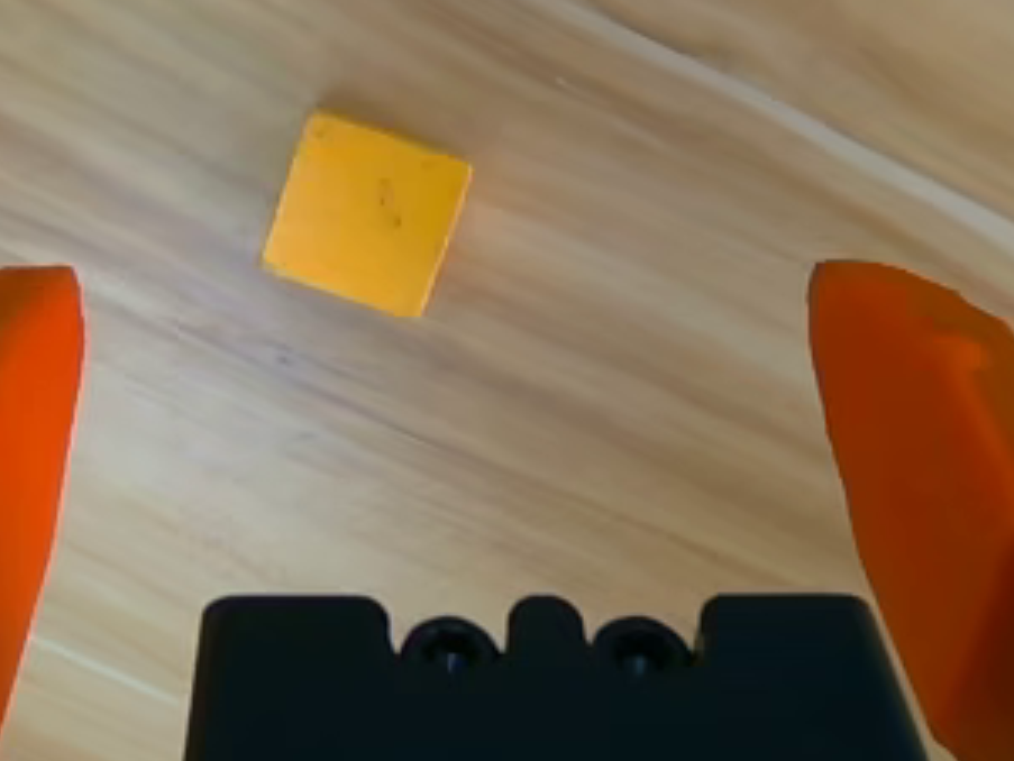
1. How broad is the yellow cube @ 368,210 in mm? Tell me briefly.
Close to 39mm.
